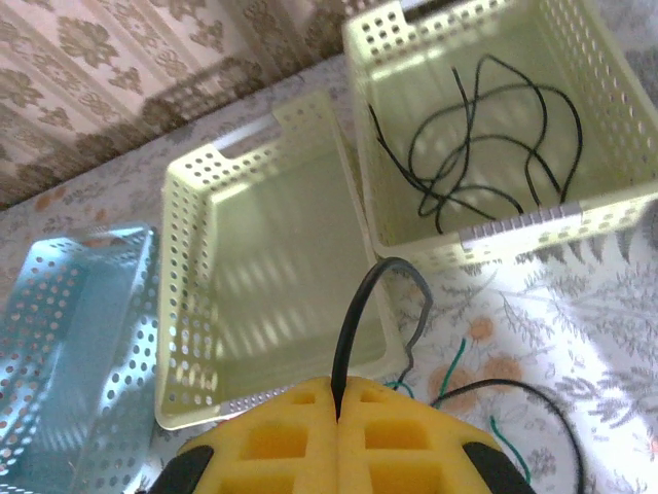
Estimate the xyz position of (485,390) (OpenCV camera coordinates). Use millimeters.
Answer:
(122, 114, 317)

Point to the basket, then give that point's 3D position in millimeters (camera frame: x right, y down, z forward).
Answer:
(514,220), at (126, -18, 276)

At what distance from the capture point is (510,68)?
421mm

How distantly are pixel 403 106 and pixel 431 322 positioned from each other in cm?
25.1

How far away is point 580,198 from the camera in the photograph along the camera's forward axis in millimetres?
343

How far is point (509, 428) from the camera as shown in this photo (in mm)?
300

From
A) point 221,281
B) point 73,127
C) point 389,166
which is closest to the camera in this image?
point 389,166

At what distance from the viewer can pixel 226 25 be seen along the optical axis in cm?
50.9

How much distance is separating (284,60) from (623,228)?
1.507ft

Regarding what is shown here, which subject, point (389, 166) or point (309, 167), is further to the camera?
point (309, 167)

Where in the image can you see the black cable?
[352,310]

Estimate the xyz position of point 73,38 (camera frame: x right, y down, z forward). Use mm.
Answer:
(-326, -262, 501)

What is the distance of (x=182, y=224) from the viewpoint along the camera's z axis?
0.449m

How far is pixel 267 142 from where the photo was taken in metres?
0.458

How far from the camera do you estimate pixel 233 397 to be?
40.0 cm

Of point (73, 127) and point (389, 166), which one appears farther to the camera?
point (73, 127)

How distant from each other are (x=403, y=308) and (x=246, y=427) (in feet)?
1.025

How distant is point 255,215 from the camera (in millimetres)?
484

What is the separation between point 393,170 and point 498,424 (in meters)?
0.257
